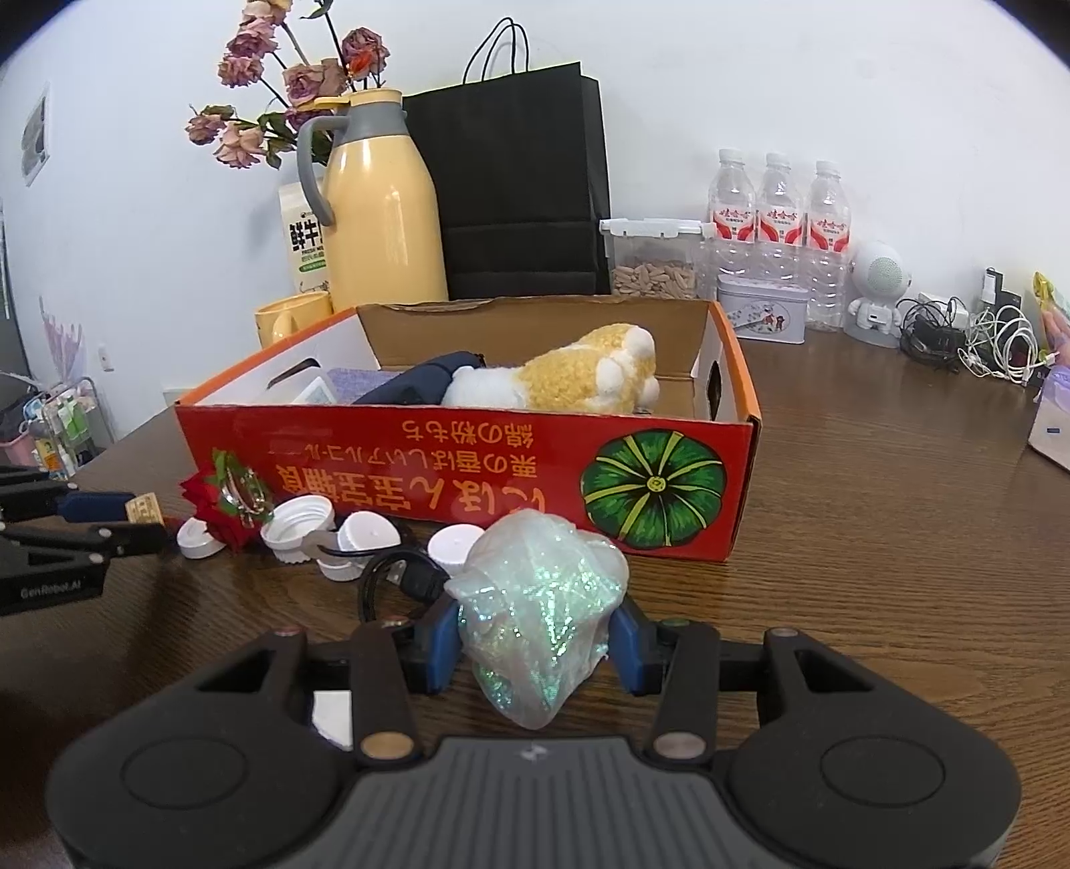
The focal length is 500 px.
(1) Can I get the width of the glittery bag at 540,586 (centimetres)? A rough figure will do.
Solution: around 4 cm
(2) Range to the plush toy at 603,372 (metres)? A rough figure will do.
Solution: around 0.24 m
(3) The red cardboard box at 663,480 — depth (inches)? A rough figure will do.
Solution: around 8 in
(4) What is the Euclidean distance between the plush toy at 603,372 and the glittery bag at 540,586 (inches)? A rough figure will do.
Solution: around 6 in
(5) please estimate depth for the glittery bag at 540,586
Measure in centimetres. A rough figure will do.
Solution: around 12 cm
